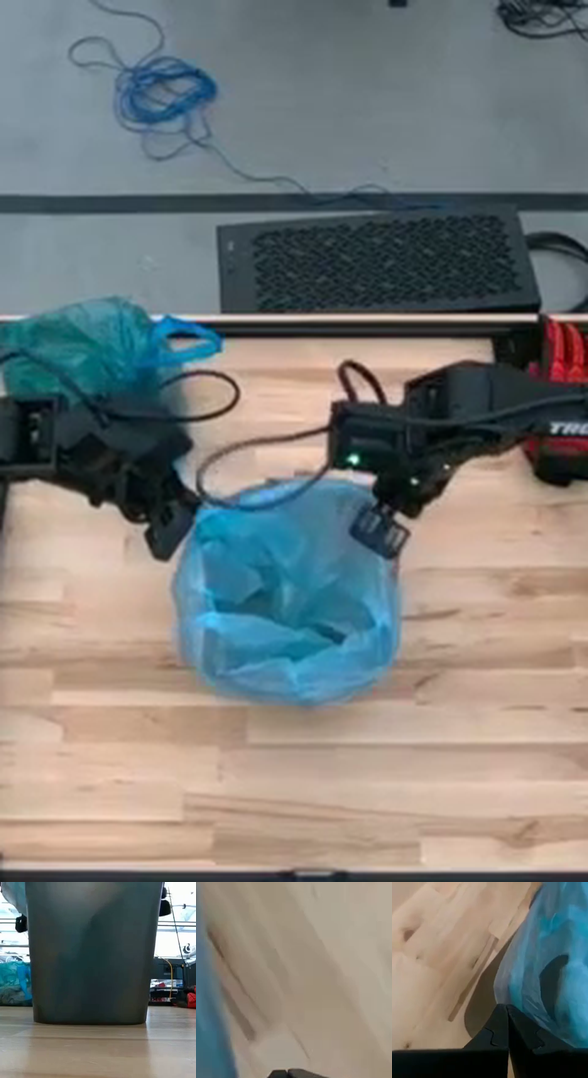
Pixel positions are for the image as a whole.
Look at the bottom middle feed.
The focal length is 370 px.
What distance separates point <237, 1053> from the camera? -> I'd estimate 29.2 cm.
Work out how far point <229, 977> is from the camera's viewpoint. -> It's about 28.9 cm away.
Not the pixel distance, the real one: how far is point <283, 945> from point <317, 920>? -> Around 3.2 cm.
